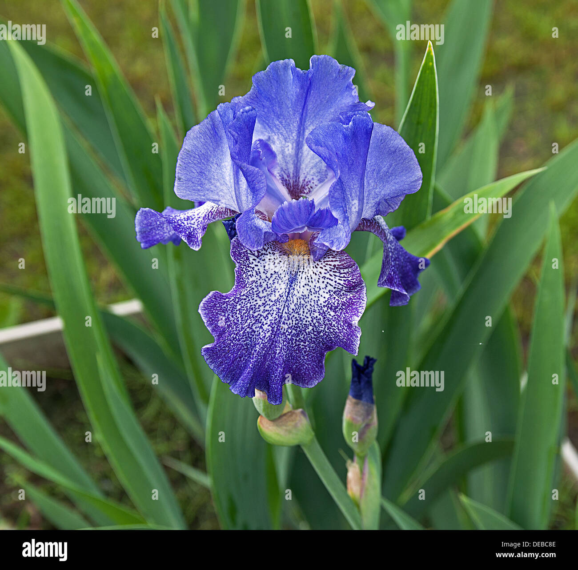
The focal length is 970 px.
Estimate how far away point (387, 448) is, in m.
0.57
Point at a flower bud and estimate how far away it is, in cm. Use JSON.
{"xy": [360, 409], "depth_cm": 42.2}
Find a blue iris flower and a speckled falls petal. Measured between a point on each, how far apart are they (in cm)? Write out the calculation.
Blue iris flower: at (292, 220), depth ≈ 36.1 cm
Speckled falls petal: at (282, 317), depth ≈ 36.1 cm
Offset across the image ≈ 3.6 cm
Depth offset = 36.1 - 36.1 = 0.0 cm
Straight-line distance = sqrt(offset across the image^2 + depth offset^2) = sqrt(3.6^2 + 0.0^2) = 3.6 cm
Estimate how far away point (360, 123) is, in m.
0.36
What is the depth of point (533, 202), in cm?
49.7
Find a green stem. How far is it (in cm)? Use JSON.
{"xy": [332, 483], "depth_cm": 43.0}
